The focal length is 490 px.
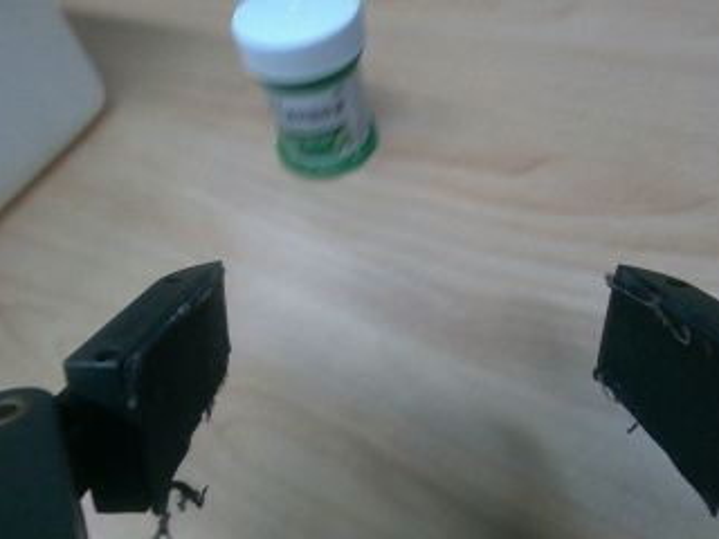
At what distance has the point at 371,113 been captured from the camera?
201 millimetres

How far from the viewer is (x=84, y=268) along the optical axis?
174 millimetres

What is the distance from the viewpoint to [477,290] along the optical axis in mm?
147

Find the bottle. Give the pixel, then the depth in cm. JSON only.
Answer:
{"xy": [311, 90], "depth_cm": 15.2}

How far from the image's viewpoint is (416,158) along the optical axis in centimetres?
18.2

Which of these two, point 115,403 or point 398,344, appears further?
point 398,344

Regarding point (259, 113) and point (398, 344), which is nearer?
point (398, 344)

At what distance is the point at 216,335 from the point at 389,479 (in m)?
0.060

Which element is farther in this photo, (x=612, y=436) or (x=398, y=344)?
(x=398, y=344)

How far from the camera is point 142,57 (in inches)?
9.79

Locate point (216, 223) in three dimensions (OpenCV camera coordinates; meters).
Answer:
(-0.051, -0.017, 0.177)

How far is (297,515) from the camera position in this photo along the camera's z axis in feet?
0.388

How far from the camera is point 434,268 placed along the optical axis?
15.4 centimetres

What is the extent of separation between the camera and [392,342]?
0.464ft

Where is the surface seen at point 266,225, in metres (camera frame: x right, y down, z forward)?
(-0.033, -0.015, 0.173)

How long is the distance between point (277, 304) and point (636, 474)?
106mm

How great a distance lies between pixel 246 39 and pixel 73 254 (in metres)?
0.100

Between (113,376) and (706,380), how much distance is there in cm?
8.1
